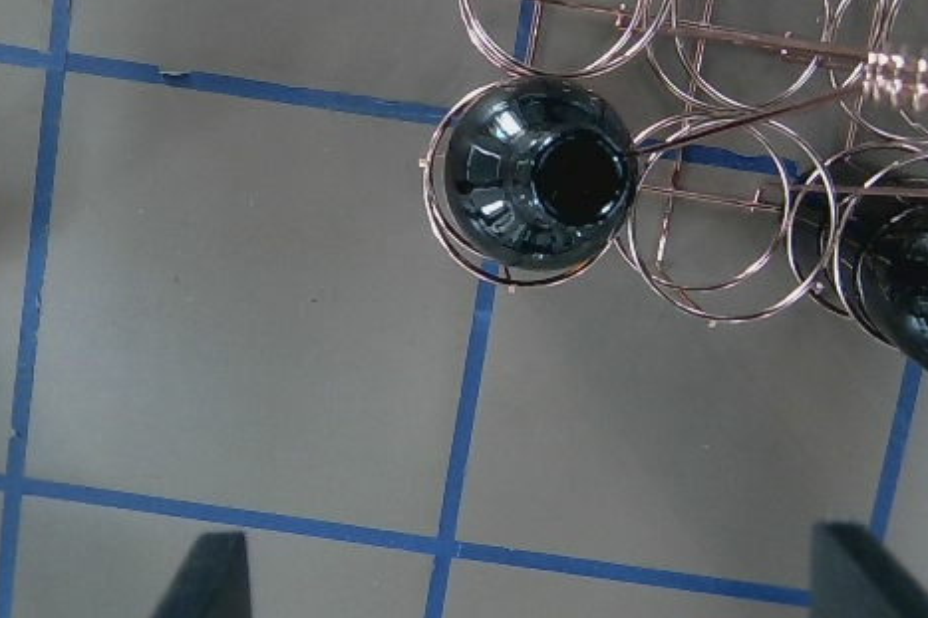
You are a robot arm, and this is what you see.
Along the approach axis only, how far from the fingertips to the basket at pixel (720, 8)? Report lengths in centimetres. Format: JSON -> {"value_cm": 33.5}
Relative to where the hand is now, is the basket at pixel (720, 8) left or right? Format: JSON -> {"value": "right"}
